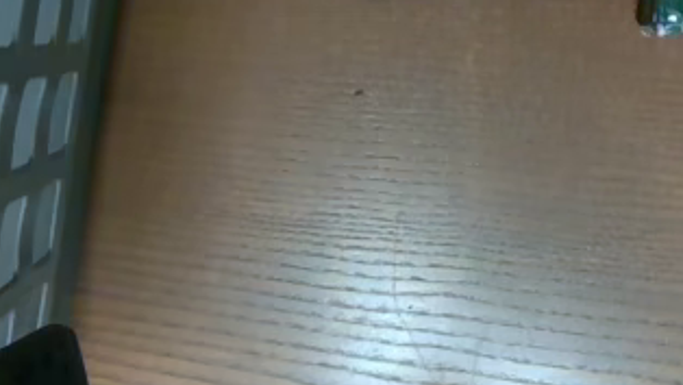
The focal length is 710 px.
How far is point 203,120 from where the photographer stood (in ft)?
0.92

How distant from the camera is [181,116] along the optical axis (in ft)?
0.93

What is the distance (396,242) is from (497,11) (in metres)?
0.10

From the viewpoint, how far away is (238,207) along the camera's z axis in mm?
286

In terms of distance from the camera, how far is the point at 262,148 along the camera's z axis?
0.918 ft

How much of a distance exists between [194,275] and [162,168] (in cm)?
4.5

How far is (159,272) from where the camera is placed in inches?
11.71

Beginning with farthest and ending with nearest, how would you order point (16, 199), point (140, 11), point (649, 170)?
point (140, 11), point (649, 170), point (16, 199)

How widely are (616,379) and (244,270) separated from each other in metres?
0.15

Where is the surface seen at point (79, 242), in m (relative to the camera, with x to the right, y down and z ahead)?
(-0.104, 0.019, 0.299)

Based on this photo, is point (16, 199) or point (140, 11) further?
point (140, 11)

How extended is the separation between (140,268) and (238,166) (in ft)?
0.19

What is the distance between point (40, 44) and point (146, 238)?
9.6 centimetres

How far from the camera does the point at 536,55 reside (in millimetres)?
254

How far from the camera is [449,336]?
0.926 feet

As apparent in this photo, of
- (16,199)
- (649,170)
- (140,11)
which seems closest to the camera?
(16,199)

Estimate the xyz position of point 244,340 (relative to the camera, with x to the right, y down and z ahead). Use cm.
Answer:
(-3.8, 5.9, 29.7)

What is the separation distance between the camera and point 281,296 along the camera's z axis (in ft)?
0.95

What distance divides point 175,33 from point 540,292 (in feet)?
0.57

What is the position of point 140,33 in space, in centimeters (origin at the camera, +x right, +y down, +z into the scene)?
(-7.7, -6.2, 27.9)

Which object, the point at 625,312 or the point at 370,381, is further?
the point at 370,381

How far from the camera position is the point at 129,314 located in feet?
0.99

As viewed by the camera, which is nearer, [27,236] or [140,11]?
[27,236]
